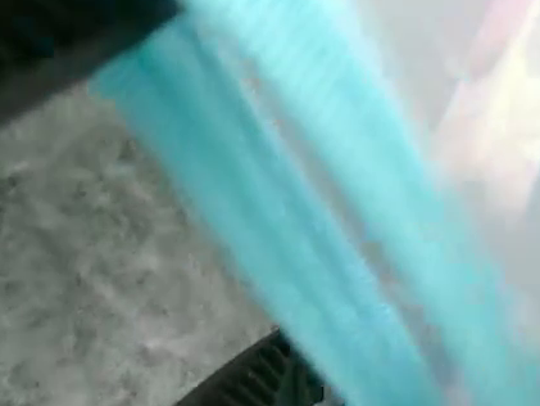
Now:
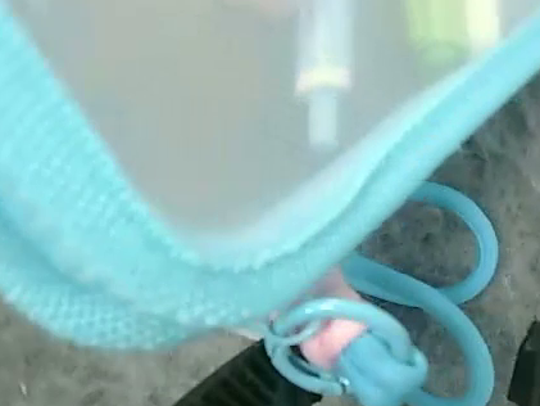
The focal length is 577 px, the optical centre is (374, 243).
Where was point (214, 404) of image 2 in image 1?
on the gripper
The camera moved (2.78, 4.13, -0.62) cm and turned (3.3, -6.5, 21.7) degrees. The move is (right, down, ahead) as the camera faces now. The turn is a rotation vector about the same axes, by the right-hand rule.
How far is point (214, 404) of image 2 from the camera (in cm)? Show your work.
Same point in image 1: it moves with the camera, so can't triangulate
Estimated depth ≈ 9.9 cm
